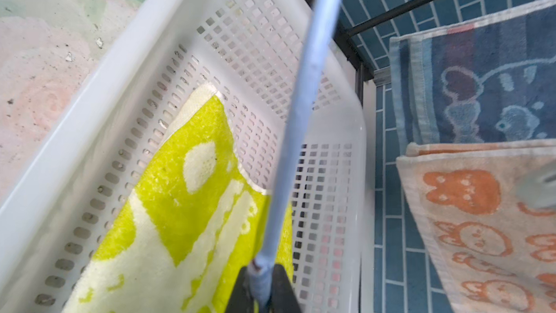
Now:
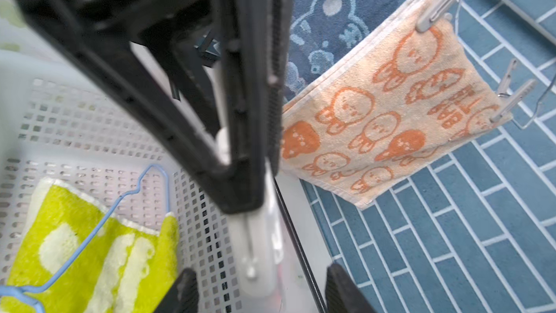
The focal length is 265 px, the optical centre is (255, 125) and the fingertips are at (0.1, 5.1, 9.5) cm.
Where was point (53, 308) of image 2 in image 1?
[175, 223]
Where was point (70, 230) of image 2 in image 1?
[214, 152]
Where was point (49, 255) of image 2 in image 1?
[191, 166]
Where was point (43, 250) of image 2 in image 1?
[188, 158]
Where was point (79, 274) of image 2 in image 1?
[203, 201]
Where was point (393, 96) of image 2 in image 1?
out of view
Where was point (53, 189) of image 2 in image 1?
[213, 100]
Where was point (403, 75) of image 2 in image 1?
out of view
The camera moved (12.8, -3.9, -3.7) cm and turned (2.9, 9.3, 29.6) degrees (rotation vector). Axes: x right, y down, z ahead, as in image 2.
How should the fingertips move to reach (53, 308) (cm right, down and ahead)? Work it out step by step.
Match in image 1: (175, 223)
Lens distortion: small
With the camera's turn undone = (175, 223) rotated by (-2.9, -9.3, -29.6) degrees = (193, 283)
Disparity in x = 193 - 53 = 140 px
Pixels from centre = 193 - 255 = -62 px
Depth = (focal length * move right - pixels from centre * move ahead) / disparity = (265 * 12.8 - (-62) * (-3.7)) / 140 = (3392 - 229.4) / 140 = 3162.6 / 140 = 22.6 cm
Right of the camera ~ -17.4 cm
Down from the camera ~ 14.6 cm
From the fingertips = (right, down, depth) - fingertips = (-17.4, 14.6, 22.6) - (0.1, 5.1, 9.5) = (-17.5, 9.5, 13.1) cm
Is that point where the fingertips would close? no
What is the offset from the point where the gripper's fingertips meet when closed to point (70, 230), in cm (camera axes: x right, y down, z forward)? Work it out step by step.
Match in image 1: (214, 152)
Lens distortion: small
With the camera's turn undone = (214, 152) rotated by (-2.9, -9.3, -29.6) degrees = (193, 195)
Disparity in x = 193 - 70 = 123 px
Pixels from centre = 193 - 255 = -62 px
Depth = (focal length * move right - pixels from centre * move ahead) / disparity = (265 * 12.8 - (-62) * (-3.7)) / 123 = (3392 - 229.4) / 123 = 3162.6 / 123 = 25.7 cm
Right of the camera ~ -18.1 cm
Down from the camera ~ 9.6 cm
From the fingertips = (right, down, depth) - fingertips = (-18.1, 9.6, 25.7) - (0.1, 5.1, 9.5) = (-18.2, 4.5, 16.2) cm
Is that point where the fingertips would close? no
